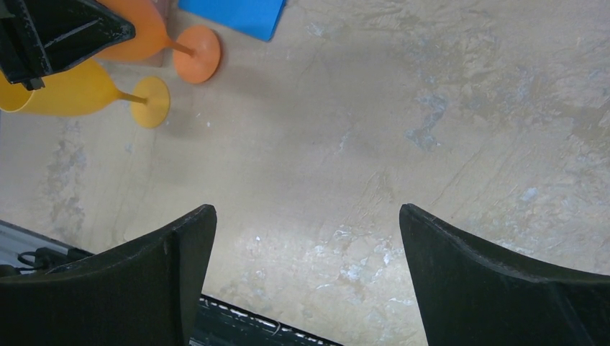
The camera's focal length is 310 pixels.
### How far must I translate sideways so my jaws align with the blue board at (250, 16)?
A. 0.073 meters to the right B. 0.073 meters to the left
B.

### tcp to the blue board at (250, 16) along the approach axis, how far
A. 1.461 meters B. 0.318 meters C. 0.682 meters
B.

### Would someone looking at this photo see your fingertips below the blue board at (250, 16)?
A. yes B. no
A.

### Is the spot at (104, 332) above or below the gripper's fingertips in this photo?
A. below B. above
A.

